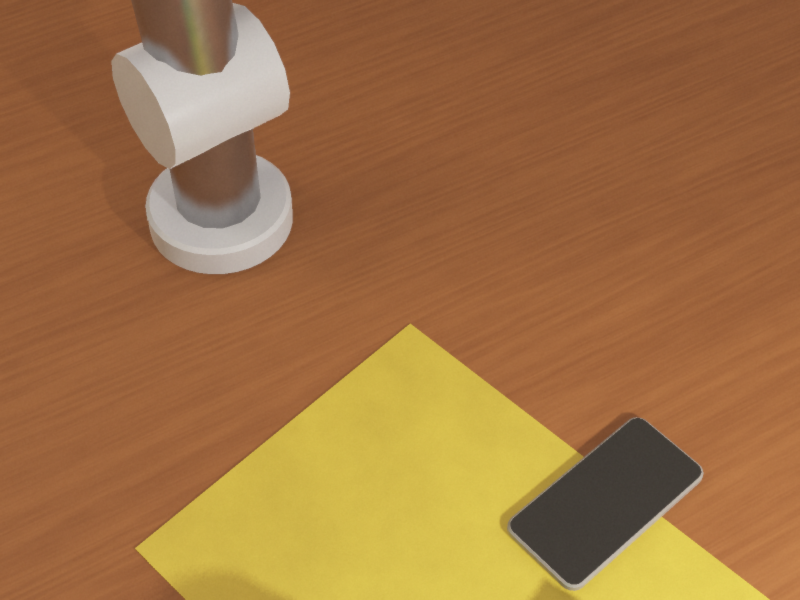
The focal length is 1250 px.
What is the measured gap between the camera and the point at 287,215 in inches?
45.73

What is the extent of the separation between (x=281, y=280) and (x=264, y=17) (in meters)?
0.380

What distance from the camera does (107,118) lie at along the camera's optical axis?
4.211ft

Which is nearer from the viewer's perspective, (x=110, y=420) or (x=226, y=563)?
(x=226, y=563)

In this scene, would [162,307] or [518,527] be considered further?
[162,307]

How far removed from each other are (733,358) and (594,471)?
0.596ft

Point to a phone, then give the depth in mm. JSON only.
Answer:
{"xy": [604, 503], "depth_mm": 996}

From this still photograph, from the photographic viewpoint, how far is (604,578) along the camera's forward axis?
0.965 metres

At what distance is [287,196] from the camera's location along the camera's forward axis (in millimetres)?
1170

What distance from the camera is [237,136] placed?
1072 millimetres

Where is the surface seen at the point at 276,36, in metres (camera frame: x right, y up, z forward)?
(-0.135, 0.288, 1.367)

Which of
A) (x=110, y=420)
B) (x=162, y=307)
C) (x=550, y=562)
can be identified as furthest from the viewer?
(x=162, y=307)

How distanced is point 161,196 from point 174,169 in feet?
0.232

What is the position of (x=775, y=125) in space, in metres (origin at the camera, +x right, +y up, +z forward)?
(0.385, 0.179, 1.285)

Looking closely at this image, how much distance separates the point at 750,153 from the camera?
1.259 meters

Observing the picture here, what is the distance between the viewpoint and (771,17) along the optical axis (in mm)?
1394

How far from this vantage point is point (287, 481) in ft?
3.334

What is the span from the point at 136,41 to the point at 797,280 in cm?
73.3
